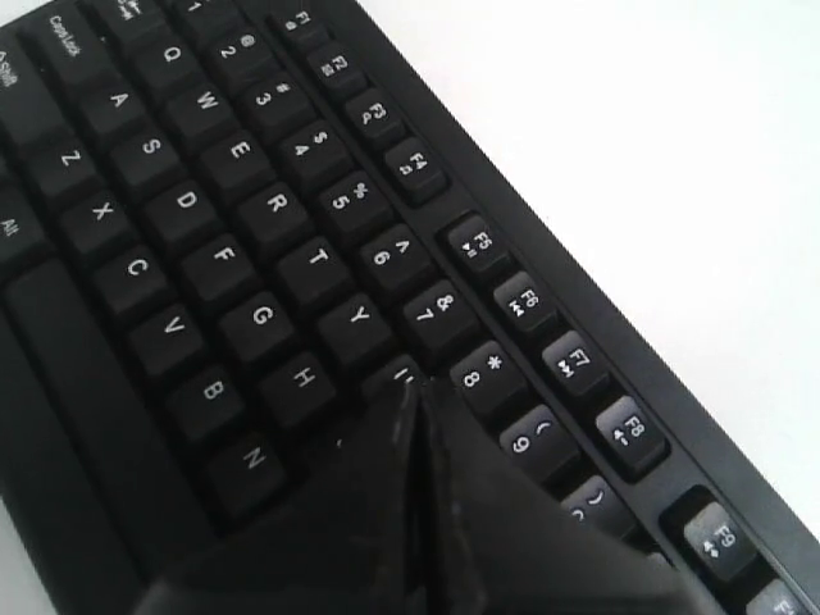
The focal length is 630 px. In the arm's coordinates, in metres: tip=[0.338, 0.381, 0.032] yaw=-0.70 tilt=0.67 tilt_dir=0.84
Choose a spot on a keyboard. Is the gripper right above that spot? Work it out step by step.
Keyboard: at (258, 233)
Where the gripper would land: (410, 464)
Error right in the picture ≈ -0.039 m
Error up in the picture ≈ 0.054 m
Picture right, in the arm's axes = (cos(yaw), sin(yaw)) = (cos(-0.70), sin(-0.70)) = (0.765, -0.644)
Picture up, in the arm's axes = (-sin(yaw), cos(yaw)) = (0.644, 0.765)
Move = error right * picture right + error up * picture up = -0.039 * (0.765, -0.644) + 0.054 * (0.644, 0.765) = (0.005, 0.066) m
Target = tip + move = (0.338, 0.381) + (0.005, 0.066) = (0.343, 0.447) m
Distance to move = sqrt(0.005^2 + 0.066^2) = 0.066 m
Lined up (within 0.02 m)? 0.066 >= 0.02, so no
